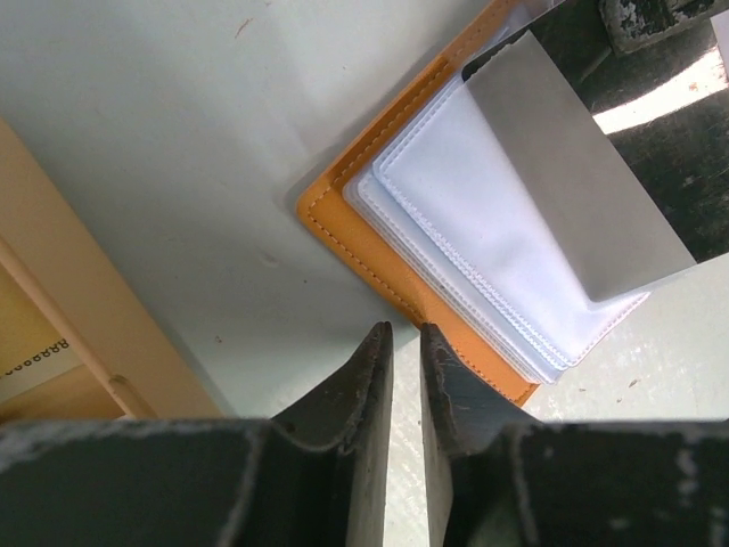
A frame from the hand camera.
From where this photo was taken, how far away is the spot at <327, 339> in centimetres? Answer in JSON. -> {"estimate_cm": 14.9}
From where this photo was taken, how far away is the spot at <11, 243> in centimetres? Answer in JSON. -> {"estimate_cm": 8.3}
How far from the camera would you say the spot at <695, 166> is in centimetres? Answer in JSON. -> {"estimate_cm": 11.7}
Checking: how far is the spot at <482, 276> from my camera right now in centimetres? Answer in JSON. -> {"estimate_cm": 14.0}
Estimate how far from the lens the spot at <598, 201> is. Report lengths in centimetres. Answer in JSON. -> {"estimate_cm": 12.9}
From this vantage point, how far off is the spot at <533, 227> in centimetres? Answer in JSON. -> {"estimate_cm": 13.7}
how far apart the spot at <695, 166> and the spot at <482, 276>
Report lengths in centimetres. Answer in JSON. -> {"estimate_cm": 6.2}
